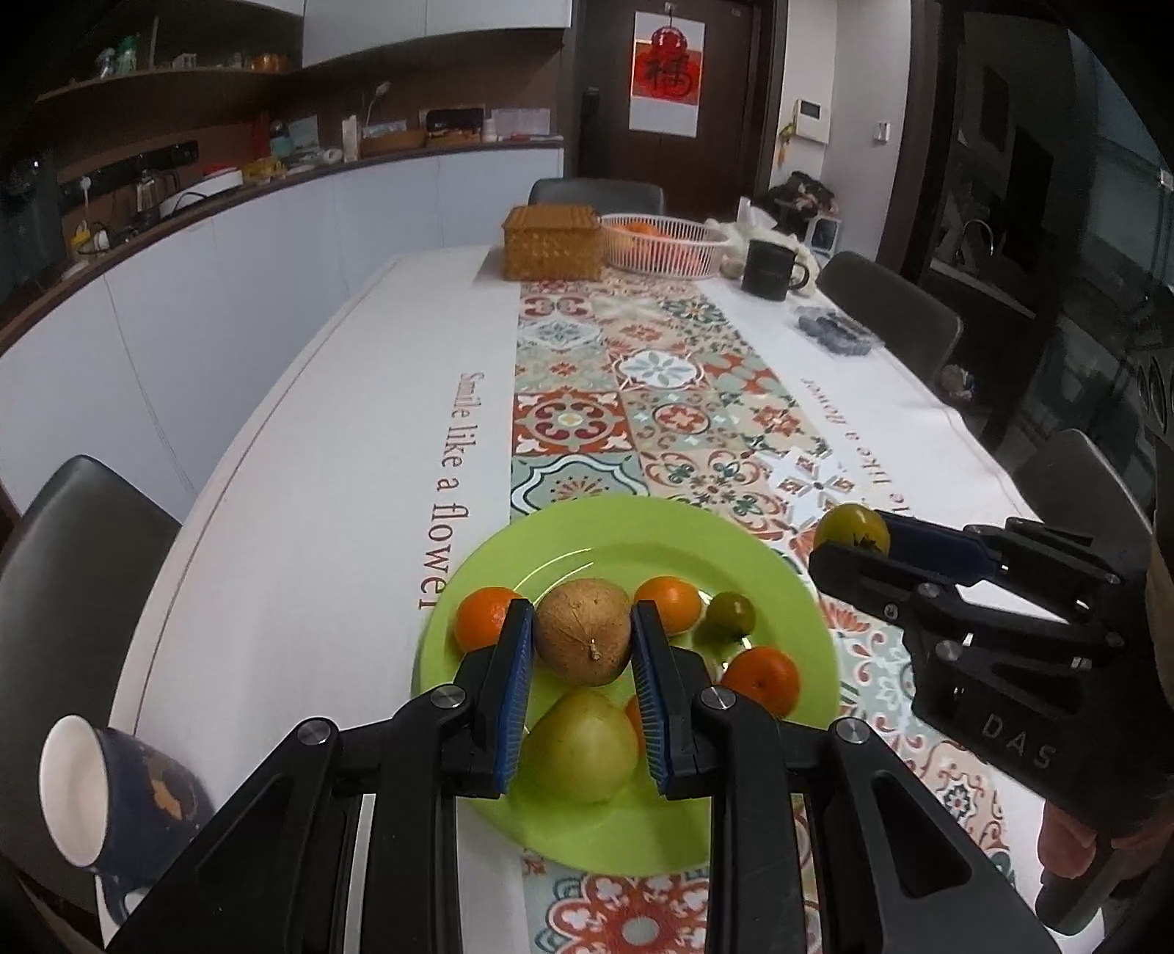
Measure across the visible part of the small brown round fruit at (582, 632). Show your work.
True size ≈ 2.8 cm
Opposite edges: (582, 579), (582, 685)
Apparent size = 685 − 579 = 106 px
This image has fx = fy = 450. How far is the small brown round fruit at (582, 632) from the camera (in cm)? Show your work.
Distance from the camera = focal length × true size / apparent size = 450 × 2.8 / 106 = 11.9 cm
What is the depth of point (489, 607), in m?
0.202
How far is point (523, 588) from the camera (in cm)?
25.0
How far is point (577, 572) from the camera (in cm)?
26.4
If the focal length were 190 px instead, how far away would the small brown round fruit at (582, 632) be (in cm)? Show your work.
Distance from the camera = focal length × true size / apparent size = 190 × 2.8 / 106 = 5.0 cm
